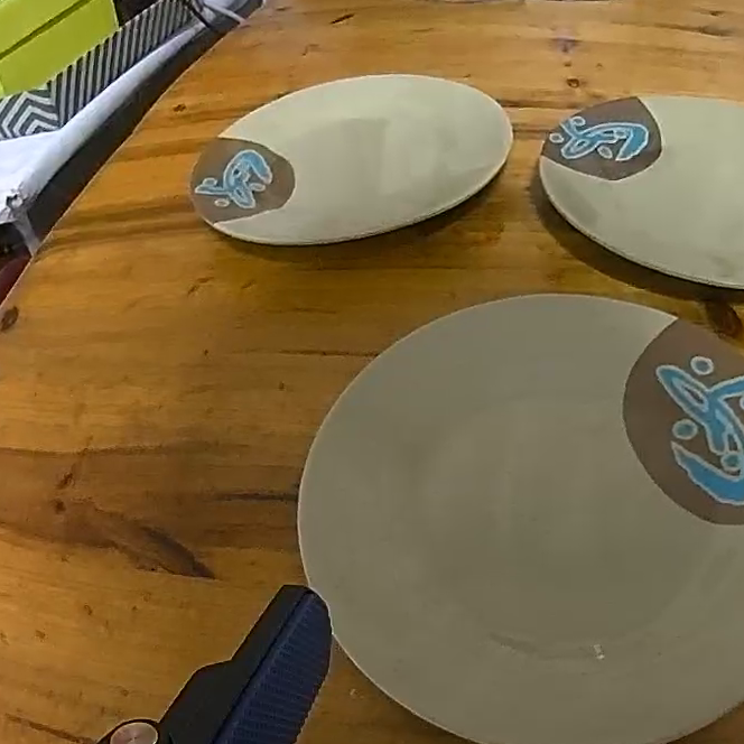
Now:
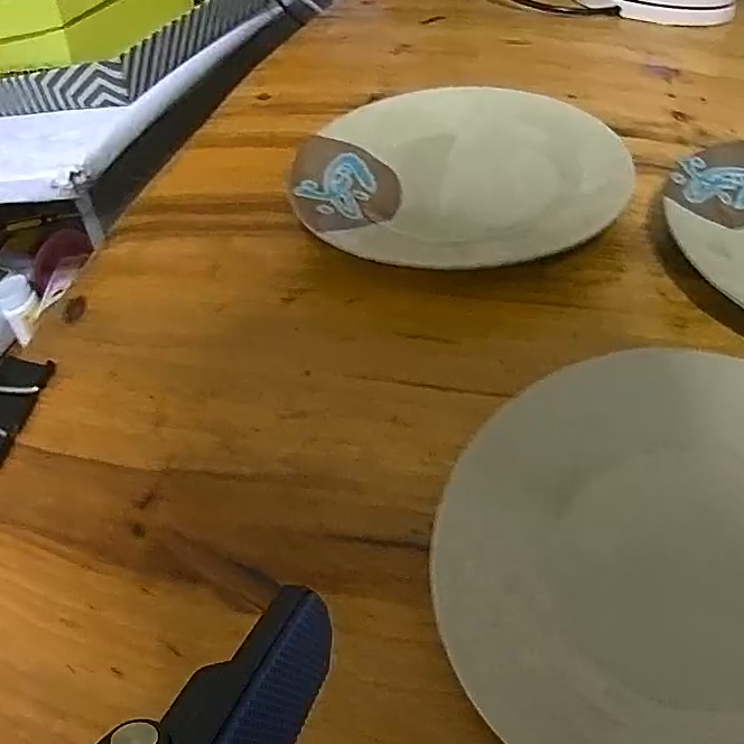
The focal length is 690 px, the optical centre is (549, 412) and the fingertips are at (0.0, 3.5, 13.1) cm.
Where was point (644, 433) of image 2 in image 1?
[511, 378]
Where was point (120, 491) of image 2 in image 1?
[45, 475]
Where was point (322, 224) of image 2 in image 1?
[219, 215]
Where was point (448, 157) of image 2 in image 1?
[337, 142]
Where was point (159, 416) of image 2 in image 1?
[79, 405]
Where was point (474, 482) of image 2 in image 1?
[340, 438]
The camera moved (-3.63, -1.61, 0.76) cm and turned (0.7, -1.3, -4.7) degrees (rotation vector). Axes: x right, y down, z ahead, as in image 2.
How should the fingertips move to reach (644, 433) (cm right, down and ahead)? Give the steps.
In image 1: (511, 378)
Lens distortion: small
Corrected for the turn = (511, 378) rotated by (-0.7, 1.3, 4.7) degrees = (529, 384)
Shift in x = 529 - 644 = -115 px
Pixels from centre = 529 - 549 = -20 px
Depth = (focal length * move right - pixels from centre * move ahead) / shift = (690 * (-3.63) - (-20) * 0.76) / (-115) = (-2504.7 - (-15.2)) / (-115) = -2489.5 / (-115) = 21.6 cm
Right of the camera = (x - centre x) * depth / focal length = (644 - 549) * 21.6 / 690 = 3.0 cm
Down from the camera = (y - centre y) * depth / focal length = (433 - 412) * 21.6 / 690 = 0.7 cm
Offset = (right, down, depth) - fingertips = (3.0, 0.7, 21.6) - (0.0, 3.5, 13.1) = (3.0, -2.8, 8.5) cm
Would the fingertips close on that exact spot? no
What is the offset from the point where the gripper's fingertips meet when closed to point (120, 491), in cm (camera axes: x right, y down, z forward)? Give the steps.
In image 1: (45, 475)
Lens distortion: too large to triangulate
Depth ≈ 19.4 cm
Right of the camera ≈ -14.1 cm
Down from the camera ≈ 2.6 cm
Offset = (right, down, depth) - fingertips = (-14.1, 2.6, 19.4) - (0.0, 3.5, 13.1) = (-14.1, -0.9, 6.3) cm
Would the fingertips close on that exact spot? no
